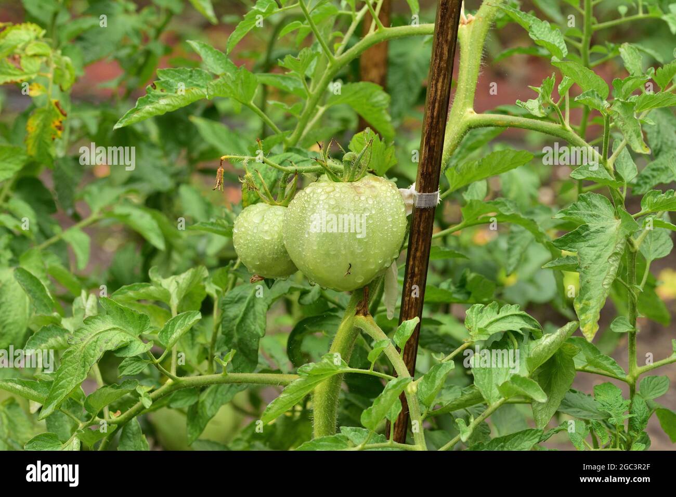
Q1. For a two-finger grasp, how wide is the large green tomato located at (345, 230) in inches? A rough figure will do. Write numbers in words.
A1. Three inches.

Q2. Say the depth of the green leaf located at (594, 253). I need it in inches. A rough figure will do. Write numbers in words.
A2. Twenty-seven inches.

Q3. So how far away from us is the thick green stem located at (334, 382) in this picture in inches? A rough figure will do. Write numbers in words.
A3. Thirty inches.

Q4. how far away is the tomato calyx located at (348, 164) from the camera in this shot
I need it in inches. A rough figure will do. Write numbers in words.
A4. Twenty-eight inches.

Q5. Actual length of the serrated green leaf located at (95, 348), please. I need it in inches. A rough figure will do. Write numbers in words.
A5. Four inches.

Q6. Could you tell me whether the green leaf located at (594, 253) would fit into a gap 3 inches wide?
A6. Yes.

